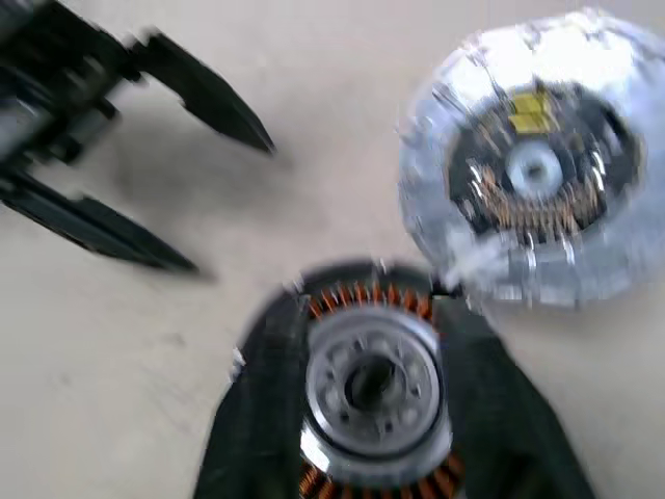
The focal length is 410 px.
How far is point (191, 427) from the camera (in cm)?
13.9
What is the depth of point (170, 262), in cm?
16.1
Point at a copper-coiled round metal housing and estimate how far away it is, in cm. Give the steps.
Pixel: (532, 142)
Endpoints: (532, 22), (532, 301)
Size in pixels = 301 - 22 = 279 px
Real size ≈ 9.1 cm
Depth = focal length · real size / size in pixels = 410 · 9.1 / 279 = 13.4 cm
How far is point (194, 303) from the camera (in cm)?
16.8
